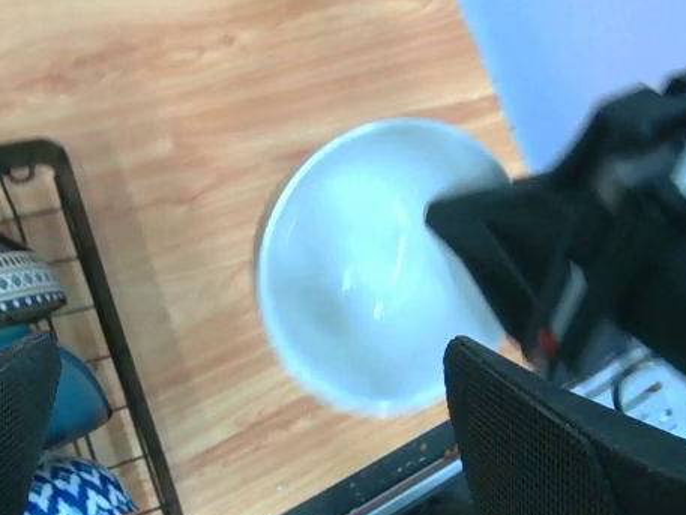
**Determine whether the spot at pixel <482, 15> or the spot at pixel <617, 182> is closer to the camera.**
Should be the spot at pixel <617, 182>.

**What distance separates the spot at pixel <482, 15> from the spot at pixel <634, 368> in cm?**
They're about 40.0 cm apart.

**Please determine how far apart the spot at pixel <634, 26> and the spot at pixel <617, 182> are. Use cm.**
My estimate is 49.7 cm.

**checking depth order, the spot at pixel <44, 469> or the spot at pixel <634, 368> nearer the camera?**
The spot at pixel <44, 469>.

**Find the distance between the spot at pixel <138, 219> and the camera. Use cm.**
47.0 cm or so.

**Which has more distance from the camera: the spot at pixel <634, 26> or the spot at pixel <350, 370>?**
The spot at pixel <634, 26> lies farther out.

